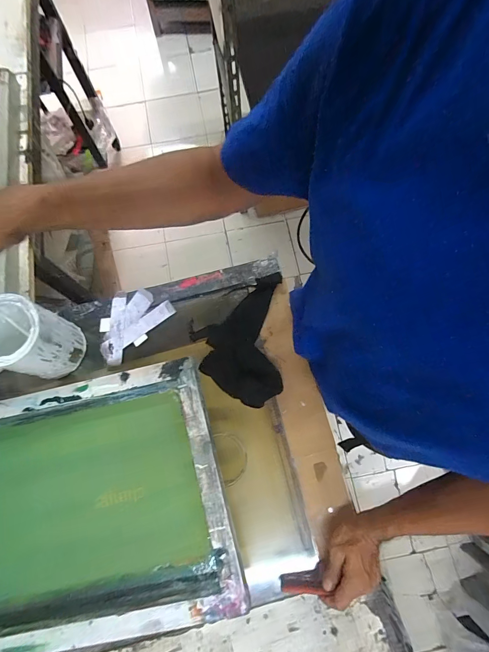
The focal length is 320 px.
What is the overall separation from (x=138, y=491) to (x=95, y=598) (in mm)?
160

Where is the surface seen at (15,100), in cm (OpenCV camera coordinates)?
(-57.1, -55.8, 82.0)

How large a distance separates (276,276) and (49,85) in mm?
1021

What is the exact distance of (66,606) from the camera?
45.6cm

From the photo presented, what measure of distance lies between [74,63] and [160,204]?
4.650ft

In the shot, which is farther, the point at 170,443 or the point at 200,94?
the point at 200,94

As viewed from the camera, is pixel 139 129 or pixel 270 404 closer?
pixel 270 404

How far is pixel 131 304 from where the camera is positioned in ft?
2.048

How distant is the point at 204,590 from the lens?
0.433 meters

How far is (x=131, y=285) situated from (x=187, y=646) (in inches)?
51.81

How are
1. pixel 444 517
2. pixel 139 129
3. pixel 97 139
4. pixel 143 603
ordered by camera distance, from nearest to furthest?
1. pixel 444 517
2. pixel 143 603
3. pixel 97 139
4. pixel 139 129

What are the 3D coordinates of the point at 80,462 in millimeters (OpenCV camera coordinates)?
(-272, 230, 517)

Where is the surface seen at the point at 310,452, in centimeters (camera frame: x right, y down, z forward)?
(11.5, 22.1, 54.1)

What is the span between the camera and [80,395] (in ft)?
1.668

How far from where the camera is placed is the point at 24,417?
54.0cm

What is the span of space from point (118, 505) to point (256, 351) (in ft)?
1.114

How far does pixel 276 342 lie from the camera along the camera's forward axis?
59.6 cm

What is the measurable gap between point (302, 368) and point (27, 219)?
1.496 ft

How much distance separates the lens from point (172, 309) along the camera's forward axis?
0.619 metres

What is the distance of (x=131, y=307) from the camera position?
622 mm

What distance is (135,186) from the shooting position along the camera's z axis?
350 mm

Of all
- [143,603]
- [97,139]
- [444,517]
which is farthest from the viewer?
[97,139]

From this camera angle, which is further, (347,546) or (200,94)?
(200,94)
